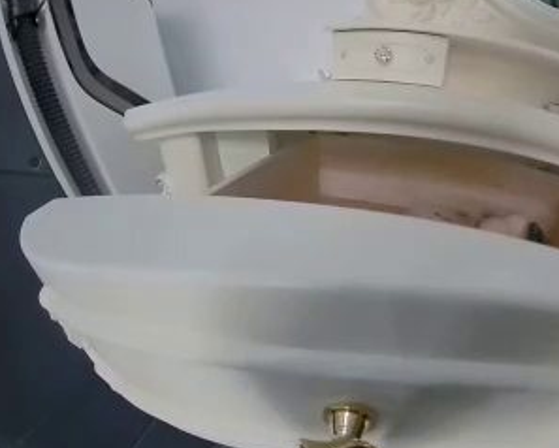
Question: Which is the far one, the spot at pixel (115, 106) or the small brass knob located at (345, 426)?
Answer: The spot at pixel (115, 106)

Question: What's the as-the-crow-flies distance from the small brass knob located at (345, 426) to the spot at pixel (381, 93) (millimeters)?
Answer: 196 mm

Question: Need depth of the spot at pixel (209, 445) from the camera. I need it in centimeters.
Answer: 56.9 cm

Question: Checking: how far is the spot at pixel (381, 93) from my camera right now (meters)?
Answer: 0.186 m

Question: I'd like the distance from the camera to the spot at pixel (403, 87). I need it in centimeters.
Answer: 18.3 cm

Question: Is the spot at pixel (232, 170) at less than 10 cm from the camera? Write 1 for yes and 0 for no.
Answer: 0

